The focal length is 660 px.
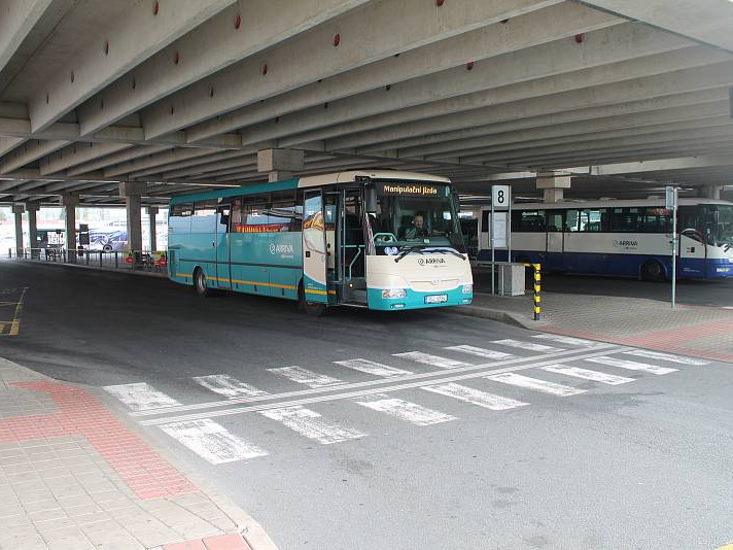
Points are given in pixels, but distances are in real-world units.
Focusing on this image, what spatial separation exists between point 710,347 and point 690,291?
38.9 feet

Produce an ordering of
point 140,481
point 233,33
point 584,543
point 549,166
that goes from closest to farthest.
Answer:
point 584,543, point 140,481, point 233,33, point 549,166

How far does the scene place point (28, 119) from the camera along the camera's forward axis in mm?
19531

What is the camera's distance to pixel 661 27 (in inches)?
336

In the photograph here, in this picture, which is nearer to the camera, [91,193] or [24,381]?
[24,381]

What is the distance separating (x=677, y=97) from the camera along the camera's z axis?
15.8 meters

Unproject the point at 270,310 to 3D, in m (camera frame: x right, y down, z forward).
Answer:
(-2.61, 0.96, 17.96)

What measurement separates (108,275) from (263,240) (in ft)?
63.8

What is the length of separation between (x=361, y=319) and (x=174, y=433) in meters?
9.13

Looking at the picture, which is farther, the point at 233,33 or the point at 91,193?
the point at 91,193

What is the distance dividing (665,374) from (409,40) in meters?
6.44

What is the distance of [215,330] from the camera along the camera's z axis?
14.5m

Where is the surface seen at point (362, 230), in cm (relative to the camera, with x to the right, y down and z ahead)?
(-8, -99, 1459)

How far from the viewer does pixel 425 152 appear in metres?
25.8

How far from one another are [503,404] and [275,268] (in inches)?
420

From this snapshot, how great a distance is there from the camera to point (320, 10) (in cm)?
904

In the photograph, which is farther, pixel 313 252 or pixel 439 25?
pixel 313 252

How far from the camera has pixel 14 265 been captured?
47.7 m

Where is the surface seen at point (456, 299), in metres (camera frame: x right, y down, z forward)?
(2.03, 0.55, 14.94)

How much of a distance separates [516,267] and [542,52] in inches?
292

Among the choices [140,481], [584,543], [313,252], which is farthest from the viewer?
[313,252]

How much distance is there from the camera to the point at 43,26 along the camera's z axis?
1208cm

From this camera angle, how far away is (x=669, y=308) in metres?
16.9
